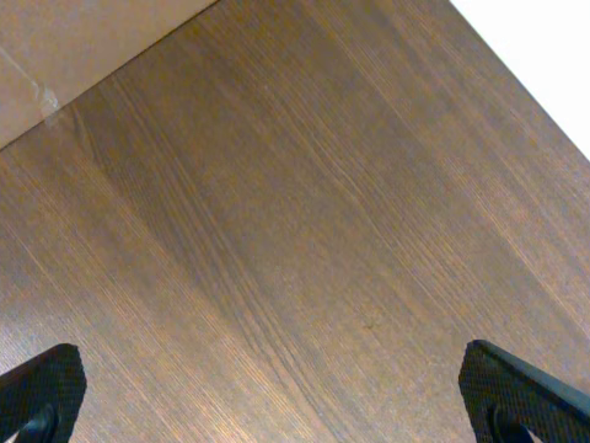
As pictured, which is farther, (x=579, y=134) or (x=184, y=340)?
(x=579, y=134)

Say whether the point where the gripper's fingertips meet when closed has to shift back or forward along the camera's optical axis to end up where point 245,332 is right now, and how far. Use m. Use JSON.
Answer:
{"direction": "forward", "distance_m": 0.280}

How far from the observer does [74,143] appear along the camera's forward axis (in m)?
0.370

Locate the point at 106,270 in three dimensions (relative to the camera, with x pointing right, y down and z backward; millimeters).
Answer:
(-175, 45, -360)

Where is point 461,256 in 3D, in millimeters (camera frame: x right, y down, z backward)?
(175, 37, -428)

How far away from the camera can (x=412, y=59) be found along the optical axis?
45.4 cm

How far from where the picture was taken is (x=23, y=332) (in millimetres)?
340

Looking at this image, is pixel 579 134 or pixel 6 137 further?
pixel 579 134

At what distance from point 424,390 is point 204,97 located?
1.201ft

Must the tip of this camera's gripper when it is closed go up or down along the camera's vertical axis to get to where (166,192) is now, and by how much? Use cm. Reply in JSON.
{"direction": "up", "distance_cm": 6.2}

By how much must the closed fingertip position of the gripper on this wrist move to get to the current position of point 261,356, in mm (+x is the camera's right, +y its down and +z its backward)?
(-27, 93, -280)

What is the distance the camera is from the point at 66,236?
0.358m

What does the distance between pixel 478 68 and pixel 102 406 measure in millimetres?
527

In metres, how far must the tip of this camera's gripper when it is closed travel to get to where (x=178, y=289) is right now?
0.295

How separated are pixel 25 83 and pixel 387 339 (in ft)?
1.406

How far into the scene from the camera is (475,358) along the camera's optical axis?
0.092m

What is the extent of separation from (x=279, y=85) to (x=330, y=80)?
0.056 m

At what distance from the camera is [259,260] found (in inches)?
15.24

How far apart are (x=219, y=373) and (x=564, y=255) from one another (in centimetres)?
39.1

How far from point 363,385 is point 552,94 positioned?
383 mm

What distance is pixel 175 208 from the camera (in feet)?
1.244

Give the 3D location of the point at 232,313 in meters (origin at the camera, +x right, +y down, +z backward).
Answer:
(-0.059, 0.087, -0.375)

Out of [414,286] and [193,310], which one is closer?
[193,310]

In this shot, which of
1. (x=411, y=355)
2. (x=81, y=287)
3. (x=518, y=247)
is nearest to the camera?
(x=81, y=287)

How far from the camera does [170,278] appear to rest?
1.211ft

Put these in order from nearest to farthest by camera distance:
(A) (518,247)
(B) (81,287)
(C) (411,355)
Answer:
1. (B) (81,287)
2. (C) (411,355)
3. (A) (518,247)

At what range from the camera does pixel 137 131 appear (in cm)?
38.3
